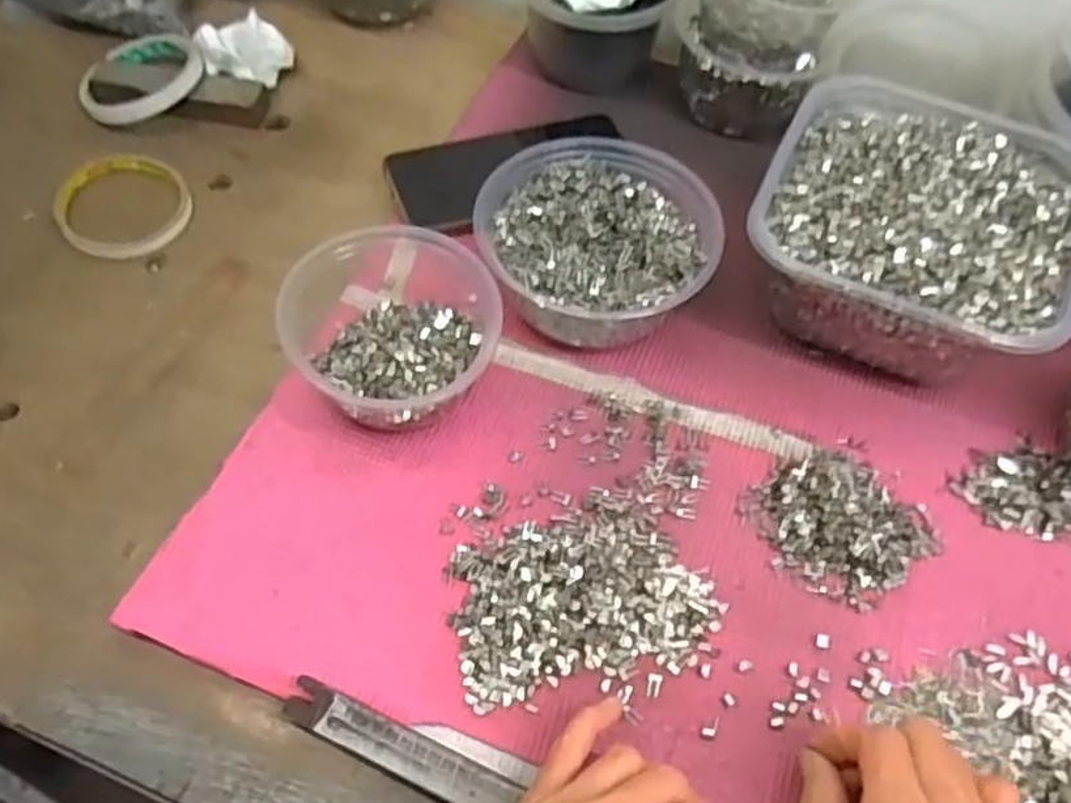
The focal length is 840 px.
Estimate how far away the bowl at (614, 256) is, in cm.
49.4
